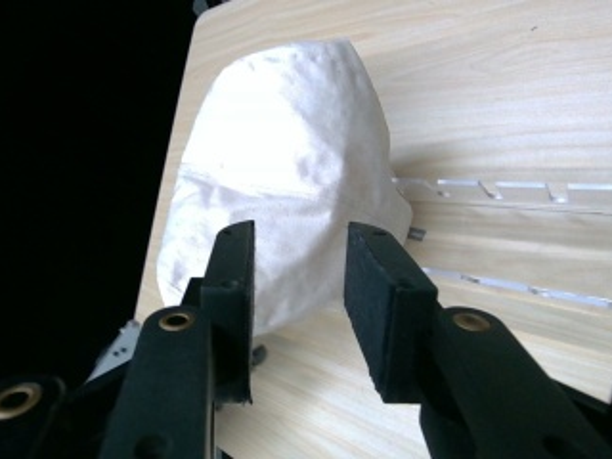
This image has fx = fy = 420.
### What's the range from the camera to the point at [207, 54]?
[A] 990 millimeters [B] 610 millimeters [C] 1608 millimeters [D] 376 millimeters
B

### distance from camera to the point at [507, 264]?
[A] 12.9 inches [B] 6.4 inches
A

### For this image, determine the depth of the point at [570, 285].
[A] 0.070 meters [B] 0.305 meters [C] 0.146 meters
B

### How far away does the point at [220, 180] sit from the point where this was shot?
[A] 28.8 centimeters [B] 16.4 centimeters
A

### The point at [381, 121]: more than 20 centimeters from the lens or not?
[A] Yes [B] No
A

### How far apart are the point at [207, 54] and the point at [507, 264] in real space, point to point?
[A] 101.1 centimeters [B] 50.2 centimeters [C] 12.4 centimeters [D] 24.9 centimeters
B

